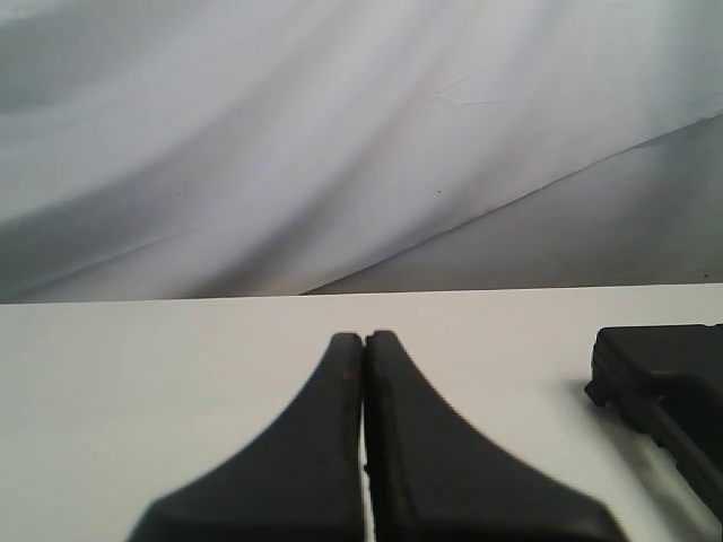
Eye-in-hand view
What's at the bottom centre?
the gripper's black fingers
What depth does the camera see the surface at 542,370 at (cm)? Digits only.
54.9
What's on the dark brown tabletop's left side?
The tabletop is white, not dark brown, and its left side is empty.
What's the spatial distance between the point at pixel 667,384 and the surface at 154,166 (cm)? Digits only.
76.4
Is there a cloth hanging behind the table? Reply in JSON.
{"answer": "yes"}
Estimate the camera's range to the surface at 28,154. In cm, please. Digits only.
87.3
